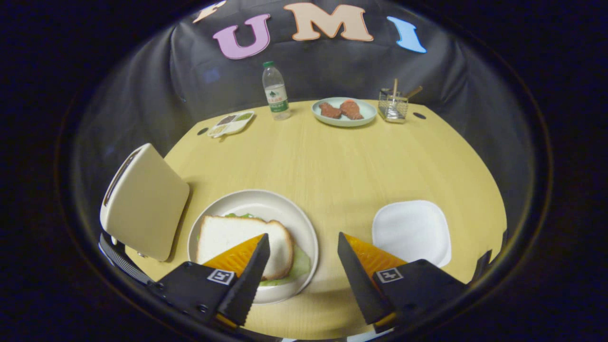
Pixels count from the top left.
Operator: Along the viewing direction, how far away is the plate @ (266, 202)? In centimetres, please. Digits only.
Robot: 25
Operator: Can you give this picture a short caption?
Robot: Robot gripper over a table set with food
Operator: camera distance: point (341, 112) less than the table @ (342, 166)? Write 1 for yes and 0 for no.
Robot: 0
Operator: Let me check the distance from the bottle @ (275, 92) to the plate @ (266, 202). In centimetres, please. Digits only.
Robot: 37
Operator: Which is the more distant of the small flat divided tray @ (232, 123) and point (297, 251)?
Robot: small flat divided tray @ (232, 123)
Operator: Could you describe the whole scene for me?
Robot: A wide fisheye view shows a light wooden table with a sandwich on a round plate, an empty white squarish dish, a bottle, and a plate of reddish-brown food towards the back. Two black and orange gripper fingers reach in from the bottom, and a cream-coloured appliance stands on the left. Colourful letters hang on a dark backdrop behind the table.
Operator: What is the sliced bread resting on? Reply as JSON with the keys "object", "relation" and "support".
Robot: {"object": "sliced bread", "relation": "on", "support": "round white plate"}
